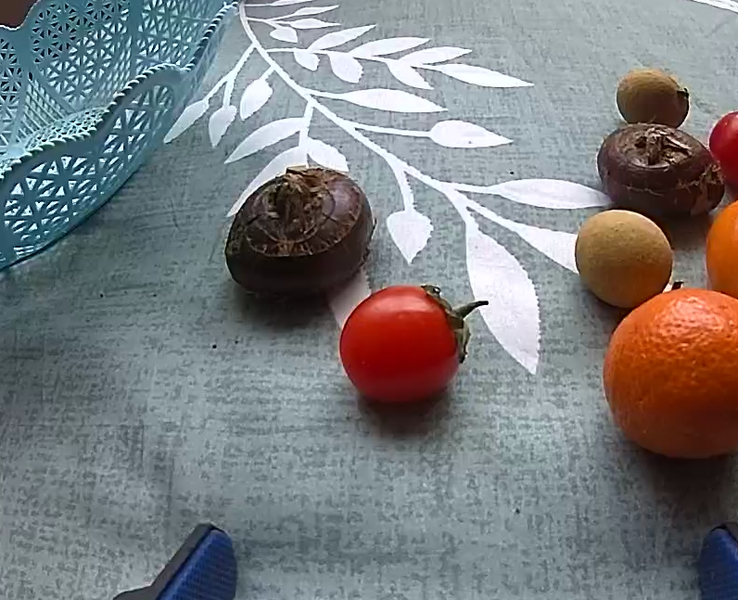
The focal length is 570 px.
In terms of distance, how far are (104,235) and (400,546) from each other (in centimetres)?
16.0

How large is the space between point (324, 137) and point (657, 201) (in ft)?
0.408

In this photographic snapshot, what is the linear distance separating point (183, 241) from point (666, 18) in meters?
0.286

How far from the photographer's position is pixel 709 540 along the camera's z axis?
90 millimetres

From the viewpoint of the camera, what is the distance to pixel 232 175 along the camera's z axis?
209 mm

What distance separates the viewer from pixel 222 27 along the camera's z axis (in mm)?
172

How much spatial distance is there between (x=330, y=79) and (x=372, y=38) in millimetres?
45

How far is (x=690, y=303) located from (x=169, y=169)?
0.643 ft

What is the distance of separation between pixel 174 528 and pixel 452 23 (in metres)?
0.267

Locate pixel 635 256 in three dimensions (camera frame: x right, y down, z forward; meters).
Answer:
(0.066, -0.012, 0.132)

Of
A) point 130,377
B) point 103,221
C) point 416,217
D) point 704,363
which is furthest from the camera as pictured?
point 103,221

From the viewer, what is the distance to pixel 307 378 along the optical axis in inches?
5.53

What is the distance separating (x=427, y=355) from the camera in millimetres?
121

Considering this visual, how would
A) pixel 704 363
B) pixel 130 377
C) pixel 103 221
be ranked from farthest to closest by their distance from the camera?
pixel 103 221 → pixel 130 377 → pixel 704 363

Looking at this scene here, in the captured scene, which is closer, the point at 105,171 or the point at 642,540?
the point at 642,540

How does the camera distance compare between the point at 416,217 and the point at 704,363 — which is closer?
the point at 704,363

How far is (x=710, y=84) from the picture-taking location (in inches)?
8.84

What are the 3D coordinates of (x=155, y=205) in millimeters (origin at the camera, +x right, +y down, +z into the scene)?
(-82, -37, 205)

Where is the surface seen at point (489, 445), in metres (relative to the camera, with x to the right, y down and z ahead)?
(0.026, 0.032, 0.119)

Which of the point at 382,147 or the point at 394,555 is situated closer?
the point at 394,555

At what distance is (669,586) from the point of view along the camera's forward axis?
0.091m

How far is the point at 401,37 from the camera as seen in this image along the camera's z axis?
0.271 metres

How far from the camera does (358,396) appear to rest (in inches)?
5.30
